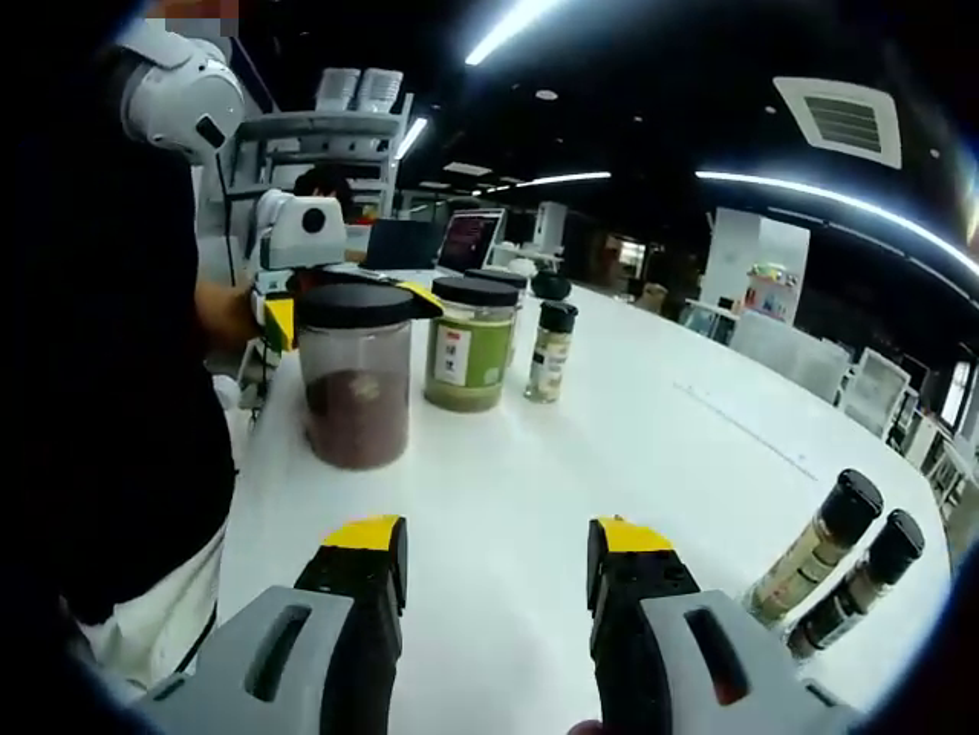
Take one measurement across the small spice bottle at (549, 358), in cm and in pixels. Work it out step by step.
True size: about 11.1 cm
Edges: (541, 401), (560, 302)
Size in pixels = sqrt((560 - 541)^2 + (401 - 302)^2) = 101 px
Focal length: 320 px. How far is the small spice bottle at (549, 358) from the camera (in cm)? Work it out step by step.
Depth = focal length * true size / size in pixels = 320 * 11.1 / 101 = 35.2 cm
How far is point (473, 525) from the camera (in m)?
0.190
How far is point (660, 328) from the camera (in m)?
0.899
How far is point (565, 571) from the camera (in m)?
0.163
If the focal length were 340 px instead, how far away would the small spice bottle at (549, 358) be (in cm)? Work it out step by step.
Depth = focal length * true size / size in pixels = 340 * 11.1 / 101 = 37.4 cm
